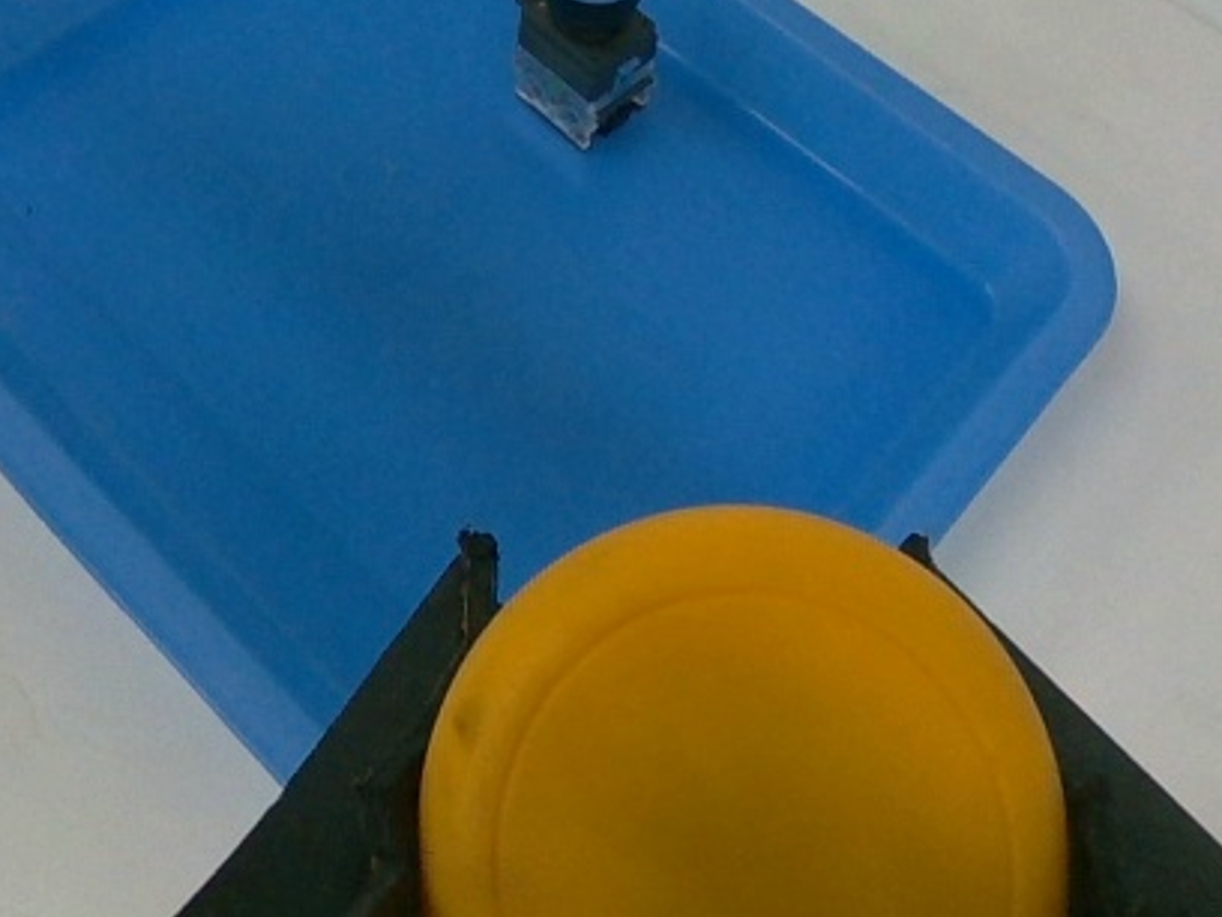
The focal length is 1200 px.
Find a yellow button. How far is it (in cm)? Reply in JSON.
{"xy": [738, 771], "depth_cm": 7.0}
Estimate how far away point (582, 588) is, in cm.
7.4
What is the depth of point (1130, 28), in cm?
43.1
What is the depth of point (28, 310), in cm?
33.2
